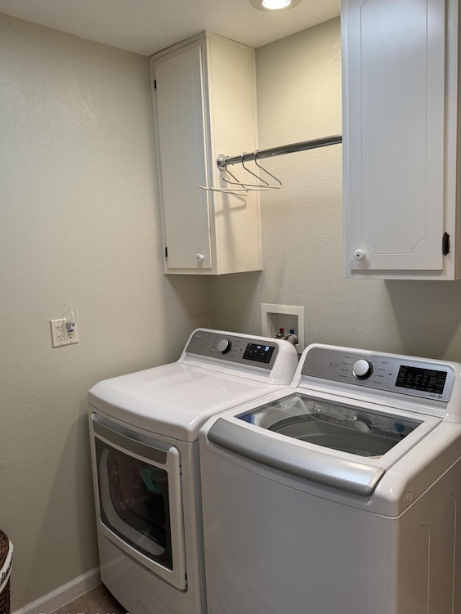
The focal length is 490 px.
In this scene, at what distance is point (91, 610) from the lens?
2.03 meters

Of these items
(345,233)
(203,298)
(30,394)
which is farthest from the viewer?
(203,298)

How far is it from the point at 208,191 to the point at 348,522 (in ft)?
4.65

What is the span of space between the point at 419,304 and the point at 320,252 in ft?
1.58

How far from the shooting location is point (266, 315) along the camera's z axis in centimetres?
233

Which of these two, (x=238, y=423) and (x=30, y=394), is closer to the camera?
(x=238, y=423)

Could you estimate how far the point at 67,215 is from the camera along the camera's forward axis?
2.01 meters

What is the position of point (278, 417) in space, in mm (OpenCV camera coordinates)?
(157, 361, 1598)

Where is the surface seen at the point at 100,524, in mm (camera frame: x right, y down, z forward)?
(-545, 909, 2049)

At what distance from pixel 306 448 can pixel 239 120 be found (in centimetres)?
148

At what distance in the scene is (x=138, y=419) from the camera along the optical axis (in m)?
1.70

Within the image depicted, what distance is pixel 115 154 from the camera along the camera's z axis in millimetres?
2154

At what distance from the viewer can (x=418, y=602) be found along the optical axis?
122 cm

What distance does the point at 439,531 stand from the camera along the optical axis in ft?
4.38

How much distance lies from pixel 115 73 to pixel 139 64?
142mm

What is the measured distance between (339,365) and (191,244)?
87 centimetres

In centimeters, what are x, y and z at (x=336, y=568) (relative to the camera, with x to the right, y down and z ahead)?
(26, 64, 119)

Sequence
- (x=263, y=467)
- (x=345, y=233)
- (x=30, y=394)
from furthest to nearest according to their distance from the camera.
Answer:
(x=30, y=394)
(x=345, y=233)
(x=263, y=467)

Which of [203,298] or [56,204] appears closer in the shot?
[56,204]

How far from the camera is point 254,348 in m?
2.06

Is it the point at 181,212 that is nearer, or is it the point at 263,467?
the point at 263,467

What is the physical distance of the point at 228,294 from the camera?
98.9 inches

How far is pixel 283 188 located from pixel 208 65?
0.59m
